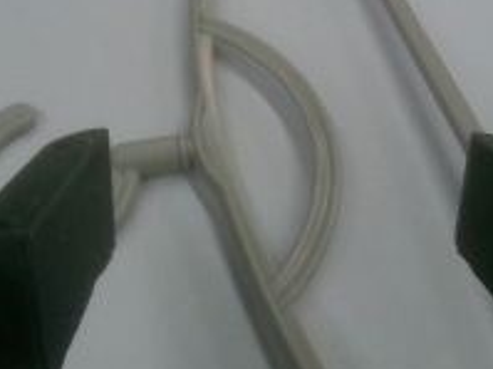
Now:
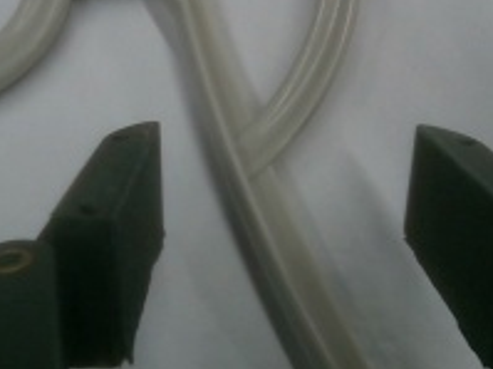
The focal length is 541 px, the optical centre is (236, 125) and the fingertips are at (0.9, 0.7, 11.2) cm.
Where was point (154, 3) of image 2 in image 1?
[198, 184]
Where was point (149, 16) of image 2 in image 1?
[194, 193]
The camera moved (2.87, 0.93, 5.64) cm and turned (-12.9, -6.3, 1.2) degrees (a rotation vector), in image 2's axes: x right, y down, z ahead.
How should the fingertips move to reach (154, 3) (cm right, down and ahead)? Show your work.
Same point in image 1: (198, 184)
Lens distortion: small
With the camera's turn undone = (198, 184) rotated by (12.9, 6.3, -1.2) degrees = (258, 62)
Parallax in x = 258 - 154 = 104 px
Pixels from centre = 258 - 236 = 22 px
Depth = (focal length * move right - pixels from centre * move ahead) / parallax = (541 * 2.87 - 22 * 5.64) / 104 = (1552.67 - 124.08) / 104 = 1428.59 / 104 = 13.7 cm
Right of the camera = (x - centre x) * depth / focal length = (154 - 236) * 13.7 / 541 = -2.1 cm
Down from the camera = (y - centre y) * depth / focal length = (3 - 125) * 13.7 / 541 = -3.1 cm
From the fingertips = (right, down, depth) - fingertips = (-2.1, -3.1, 13.7) - (0.9, 0.7, 11.2) = (-3.0, -3.8, 2.5) cm
Between the fingers? no
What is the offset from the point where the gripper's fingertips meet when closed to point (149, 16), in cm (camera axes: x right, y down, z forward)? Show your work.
Same point in image 1: (194, 193)
Lens distortion: small
With the camera's turn undone = (194, 193) rotated by (12.9, 6.3, -1.2) degrees = (254, 71)
Parallax in x = 254 - 149 = 105 px
Pixels from centre = 254 - 236 = 18 px
Depth = (focal length * move right - pixels from centre * move ahead) / parallax = (541 * 2.87 - 18 * 5.64) / 105 = (1552.67 - 101.52) / 105 = 1451.15 / 105 = 13.8 cm
Right of the camera = (x - centre x) * depth / focal length = (149 - 236) * 13.8 / 541 = -2.2 cm
Down from the camera = (y - centre y) * depth / focal length = (16 - 125) * 13.8 / 541 = -2.8 cm
From the fingertips = (right, down, depth) - fingertips = (-2.2, -2.8, 13.8) - (0.9, 0.7, 11.2) = (-3.1, -3.5, 2.6) cm
Between the fingers? no
